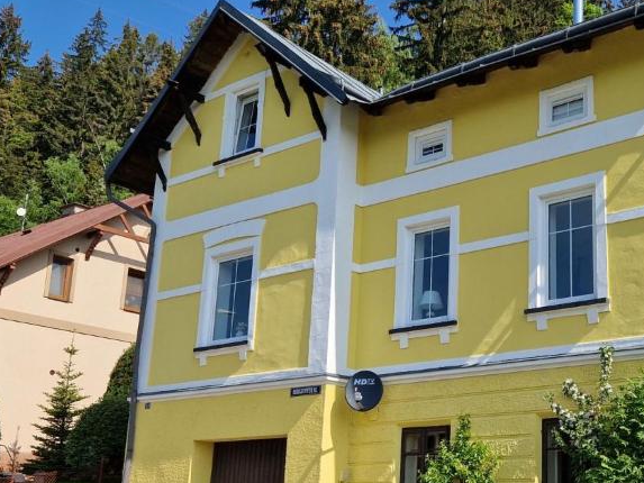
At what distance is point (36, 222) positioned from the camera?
161 feet

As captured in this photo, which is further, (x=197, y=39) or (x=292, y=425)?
(x=197, y=39)

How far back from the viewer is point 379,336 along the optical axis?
1590 cm

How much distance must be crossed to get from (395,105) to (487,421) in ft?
19.0

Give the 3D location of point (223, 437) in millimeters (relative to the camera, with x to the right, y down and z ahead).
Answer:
(-1640, 3279, 16912)

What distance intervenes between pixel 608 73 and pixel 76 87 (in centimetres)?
4782

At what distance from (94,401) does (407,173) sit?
14.2m

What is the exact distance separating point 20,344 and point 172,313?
8.94 metres

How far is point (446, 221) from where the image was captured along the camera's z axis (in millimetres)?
15789

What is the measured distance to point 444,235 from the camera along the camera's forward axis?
15.9m

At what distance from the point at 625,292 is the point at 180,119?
10.3m

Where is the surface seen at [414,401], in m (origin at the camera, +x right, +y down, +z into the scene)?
(1.40, 2.42, 15.02)

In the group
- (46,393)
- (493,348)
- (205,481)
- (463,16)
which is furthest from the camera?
(463,16)

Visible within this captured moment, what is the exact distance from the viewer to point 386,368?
15557 millimetres

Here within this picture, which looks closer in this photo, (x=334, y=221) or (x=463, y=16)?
(x=334, y=221)

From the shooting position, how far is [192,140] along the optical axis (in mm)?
19764

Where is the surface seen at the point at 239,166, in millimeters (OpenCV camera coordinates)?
(-1499, -1379, 18493)

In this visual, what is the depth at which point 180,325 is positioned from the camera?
18.4 meters

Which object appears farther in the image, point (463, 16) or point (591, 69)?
point (463, 16)

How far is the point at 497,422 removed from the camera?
13870 millimetres

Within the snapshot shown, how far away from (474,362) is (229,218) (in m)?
5.94

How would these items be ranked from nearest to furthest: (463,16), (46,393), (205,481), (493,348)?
(493,348)
(205,481)
(46,393)
(463,16)

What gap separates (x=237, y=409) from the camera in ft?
55.2
